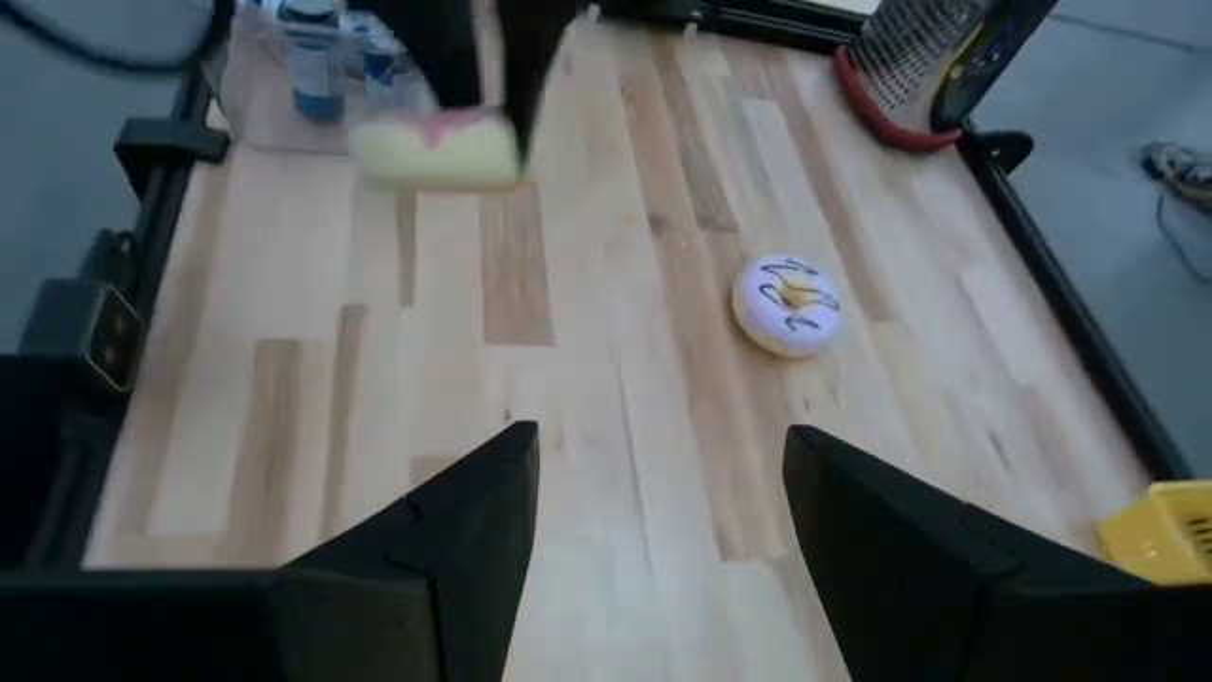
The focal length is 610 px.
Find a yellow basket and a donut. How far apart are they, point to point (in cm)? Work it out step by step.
Yellow basket: at (1159, 533), depth ≈ 41.1 cm
Donut: at (784, 296), depth ≈ 45.3 cm
Gap across the image ≈ 29.3 cm
Depth gap = 45.3 - 41.1 = 4.2 cm
Total distance = √(gap across the image² + depth gap²) = √(29.3² + 4.2²) = 29.6 cm
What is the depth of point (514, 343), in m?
0.40
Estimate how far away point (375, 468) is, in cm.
33.7
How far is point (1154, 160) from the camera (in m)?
2.73
